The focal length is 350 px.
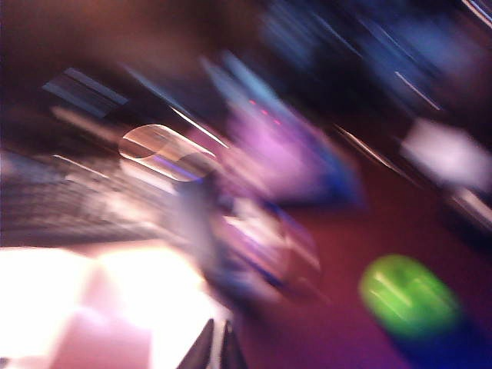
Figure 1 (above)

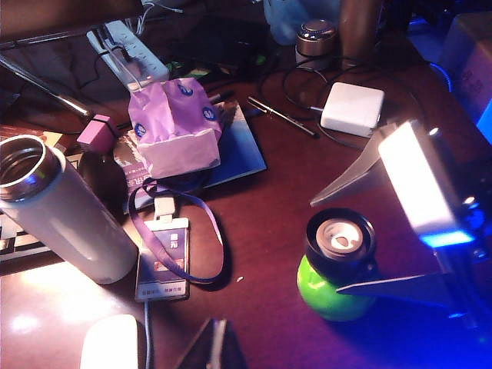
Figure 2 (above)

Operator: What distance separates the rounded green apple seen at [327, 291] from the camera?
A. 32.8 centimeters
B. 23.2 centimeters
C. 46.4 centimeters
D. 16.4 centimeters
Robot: A. 32.8 centimeters
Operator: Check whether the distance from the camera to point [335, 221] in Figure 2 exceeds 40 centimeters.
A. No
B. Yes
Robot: A. No
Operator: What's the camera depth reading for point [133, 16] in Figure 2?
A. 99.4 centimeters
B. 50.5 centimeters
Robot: B. 50.5 centimeters
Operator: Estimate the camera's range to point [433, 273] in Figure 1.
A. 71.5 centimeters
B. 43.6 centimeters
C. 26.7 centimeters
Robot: B. 43.6 centimeters
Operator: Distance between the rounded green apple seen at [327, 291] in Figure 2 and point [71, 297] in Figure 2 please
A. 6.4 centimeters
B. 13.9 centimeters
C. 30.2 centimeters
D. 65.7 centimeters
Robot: C. 30.2 centimeters
